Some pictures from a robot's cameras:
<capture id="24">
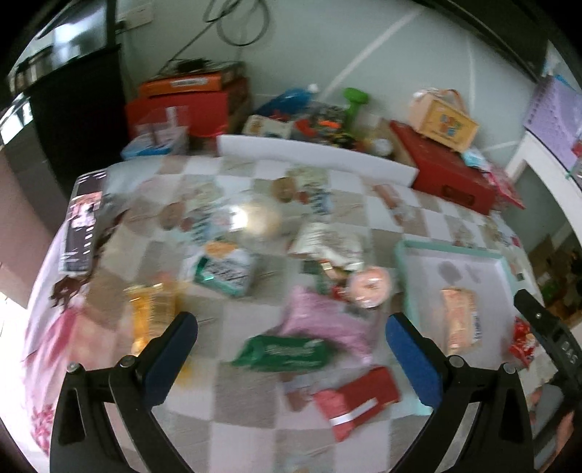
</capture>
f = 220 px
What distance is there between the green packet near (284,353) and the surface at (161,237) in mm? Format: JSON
{"result_mm": 219}

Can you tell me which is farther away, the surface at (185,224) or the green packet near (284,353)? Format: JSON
{"result": "surface at (185,224)"}

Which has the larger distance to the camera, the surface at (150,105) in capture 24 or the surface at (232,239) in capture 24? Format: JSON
{"result": "surface at (150,105) in capture 24"}

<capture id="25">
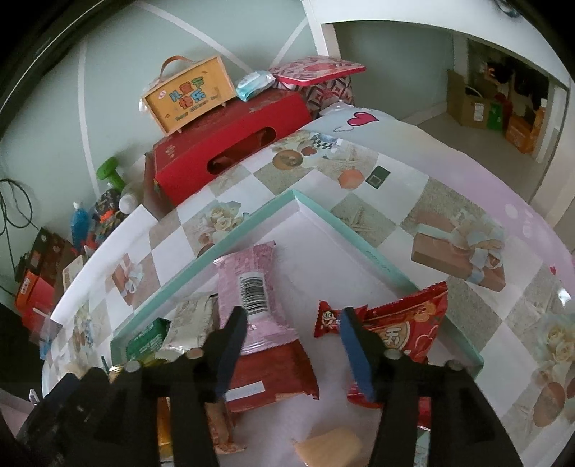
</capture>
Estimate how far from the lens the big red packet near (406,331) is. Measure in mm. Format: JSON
{"result_mm": 103}

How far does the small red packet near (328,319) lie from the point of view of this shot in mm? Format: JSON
{"result_mm": 156}

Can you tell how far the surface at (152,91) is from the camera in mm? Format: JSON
{"result_mm": 308}

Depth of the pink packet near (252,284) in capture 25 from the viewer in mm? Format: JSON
{"result_mm": 163}

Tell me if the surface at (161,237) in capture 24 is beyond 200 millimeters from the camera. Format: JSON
{"result": true}

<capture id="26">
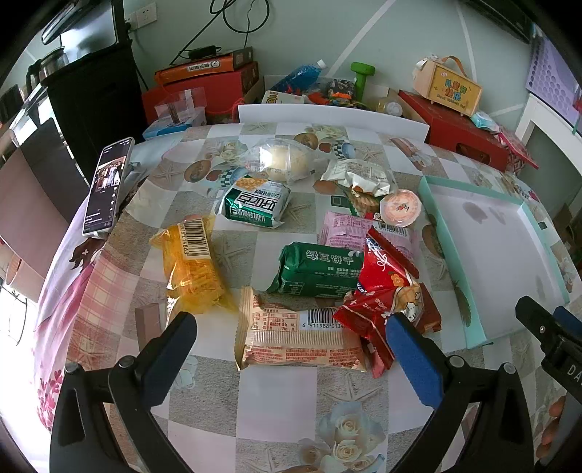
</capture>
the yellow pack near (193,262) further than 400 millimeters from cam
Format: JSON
{"result": false}

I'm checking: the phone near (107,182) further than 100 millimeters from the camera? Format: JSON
{"result": true}

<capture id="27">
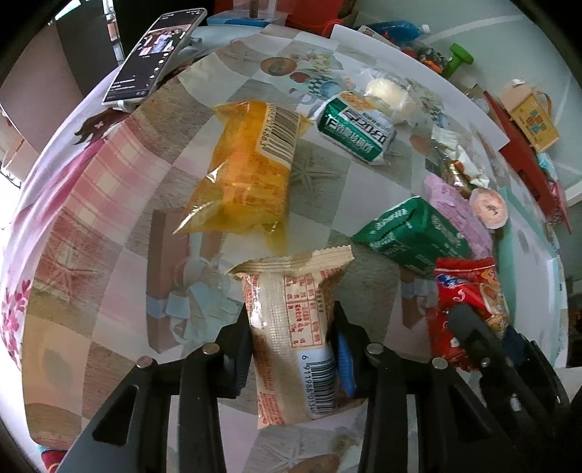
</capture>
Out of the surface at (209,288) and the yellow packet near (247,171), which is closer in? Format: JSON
{"result": "yellow packet near (247,171)"}

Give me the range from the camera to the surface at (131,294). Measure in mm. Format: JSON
{"result_mm": 113}

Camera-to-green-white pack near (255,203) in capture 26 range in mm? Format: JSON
{"result_mm": 223}

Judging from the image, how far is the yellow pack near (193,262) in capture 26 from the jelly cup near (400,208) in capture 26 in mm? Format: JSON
{"result_mm": 210}

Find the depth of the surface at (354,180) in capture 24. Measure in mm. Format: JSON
{"result_mm": 375}

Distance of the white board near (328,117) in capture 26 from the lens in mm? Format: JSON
{"result_mm": 379}

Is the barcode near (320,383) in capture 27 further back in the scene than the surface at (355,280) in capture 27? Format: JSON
{"result": false}

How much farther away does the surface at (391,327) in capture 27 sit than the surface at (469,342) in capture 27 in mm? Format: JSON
{"result_mm": 59}

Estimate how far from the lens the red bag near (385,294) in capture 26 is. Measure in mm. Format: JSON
{"result_mm": 124}

